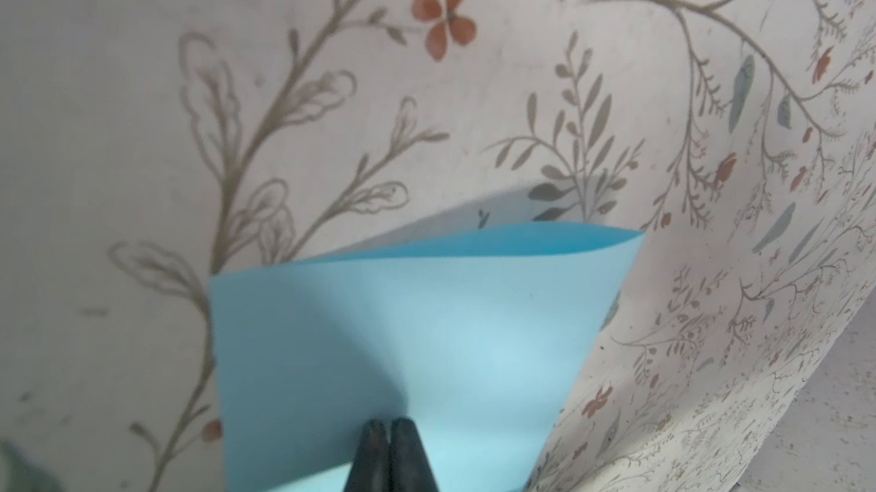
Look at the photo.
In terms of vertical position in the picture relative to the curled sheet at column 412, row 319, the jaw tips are further down.
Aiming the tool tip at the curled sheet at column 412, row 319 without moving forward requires 0.00 m right and 0.03 m up.
